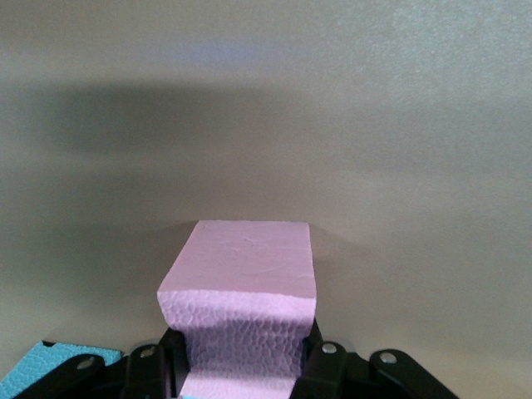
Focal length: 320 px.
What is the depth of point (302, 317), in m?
0.116
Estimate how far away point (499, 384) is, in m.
0.203
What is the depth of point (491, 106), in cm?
14.3
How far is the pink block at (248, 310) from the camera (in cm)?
11.9
